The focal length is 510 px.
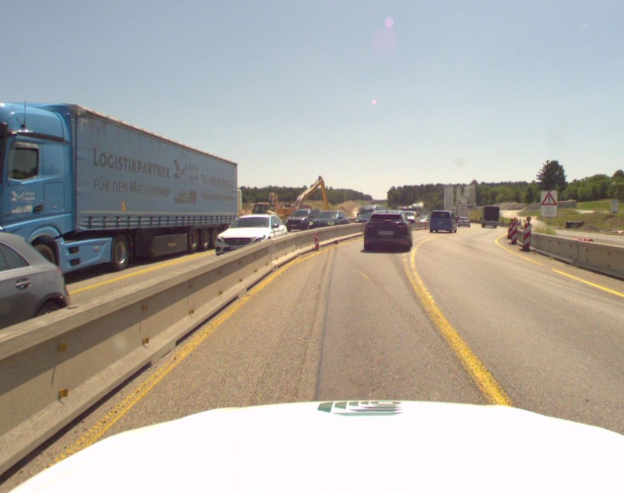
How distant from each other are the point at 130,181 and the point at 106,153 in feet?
4.60

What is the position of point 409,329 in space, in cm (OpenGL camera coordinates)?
(127, -104, -653)

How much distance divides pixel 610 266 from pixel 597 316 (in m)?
6.24

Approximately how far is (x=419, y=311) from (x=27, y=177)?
8.08m

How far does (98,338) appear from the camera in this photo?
14.5ft

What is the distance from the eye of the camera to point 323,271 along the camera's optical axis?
12911 millimetres

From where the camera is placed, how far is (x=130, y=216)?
1473cm

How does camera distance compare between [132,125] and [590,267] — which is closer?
[590,267]

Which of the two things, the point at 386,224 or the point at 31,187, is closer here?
the point at 31,187

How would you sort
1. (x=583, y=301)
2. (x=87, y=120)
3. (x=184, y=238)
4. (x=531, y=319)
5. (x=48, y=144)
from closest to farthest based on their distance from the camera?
(x=531, y=319), (x=583, y=301), (x=48, y=144), (x=87, y=120), (x=184, y=238)

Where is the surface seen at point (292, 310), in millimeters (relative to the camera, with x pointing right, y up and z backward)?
(-267, -955, -7940)

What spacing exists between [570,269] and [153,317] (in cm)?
1220

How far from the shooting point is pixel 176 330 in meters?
6.14

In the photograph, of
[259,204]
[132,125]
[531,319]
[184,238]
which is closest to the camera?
[531,319]

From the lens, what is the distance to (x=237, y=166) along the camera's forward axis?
25381 millimetres

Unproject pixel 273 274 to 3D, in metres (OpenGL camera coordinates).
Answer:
(-0.90, -0.65, -12.58)

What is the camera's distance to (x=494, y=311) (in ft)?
25.1

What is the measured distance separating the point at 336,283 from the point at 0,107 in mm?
7264

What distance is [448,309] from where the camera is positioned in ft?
25.7

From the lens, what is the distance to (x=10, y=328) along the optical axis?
3.41 m

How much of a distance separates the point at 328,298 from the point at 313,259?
755 centimetres

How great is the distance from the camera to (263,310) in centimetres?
804

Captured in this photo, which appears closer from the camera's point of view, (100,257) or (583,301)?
(583,301)
